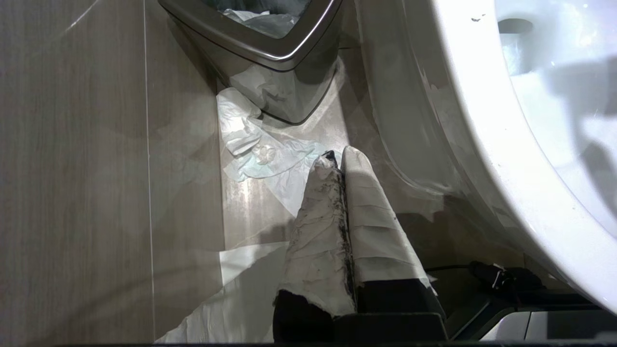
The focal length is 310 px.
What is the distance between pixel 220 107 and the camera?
65.8cm

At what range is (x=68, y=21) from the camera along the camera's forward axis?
0.279 m

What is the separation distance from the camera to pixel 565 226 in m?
0.230

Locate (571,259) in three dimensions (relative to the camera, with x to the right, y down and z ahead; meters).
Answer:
(0.192, 0.060, 0.227)

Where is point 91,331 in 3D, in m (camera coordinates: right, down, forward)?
(-0.195, 0.138, 0.278)

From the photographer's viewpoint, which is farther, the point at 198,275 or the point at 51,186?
the point at 198,275

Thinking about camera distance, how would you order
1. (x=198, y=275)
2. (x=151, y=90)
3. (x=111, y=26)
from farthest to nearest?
(x=198, y=275), (x=151, y=90), (x=111, y=26)

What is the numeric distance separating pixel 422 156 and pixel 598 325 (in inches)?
14.28

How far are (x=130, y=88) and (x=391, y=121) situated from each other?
1.591ft

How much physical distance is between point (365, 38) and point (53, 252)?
2.179 ft

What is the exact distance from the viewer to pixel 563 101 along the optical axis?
405mm

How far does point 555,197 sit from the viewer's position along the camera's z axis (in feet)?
0.763

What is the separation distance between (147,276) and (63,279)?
0.406 feet

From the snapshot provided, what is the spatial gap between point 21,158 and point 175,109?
26.6cm

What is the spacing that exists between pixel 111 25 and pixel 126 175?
16.2 cm

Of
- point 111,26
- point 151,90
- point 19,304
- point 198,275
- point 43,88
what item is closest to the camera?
point 19,304

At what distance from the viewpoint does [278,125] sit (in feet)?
2.200

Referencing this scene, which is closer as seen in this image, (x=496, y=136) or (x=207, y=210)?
(x=496, y=136)

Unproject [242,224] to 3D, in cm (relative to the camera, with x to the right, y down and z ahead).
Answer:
(-13.7, 9.8, 65.2)

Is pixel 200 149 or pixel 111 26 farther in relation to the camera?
pixel 200 149

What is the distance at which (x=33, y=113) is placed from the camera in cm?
23.7

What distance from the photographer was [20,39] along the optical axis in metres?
0.232

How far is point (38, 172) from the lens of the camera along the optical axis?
0.238m
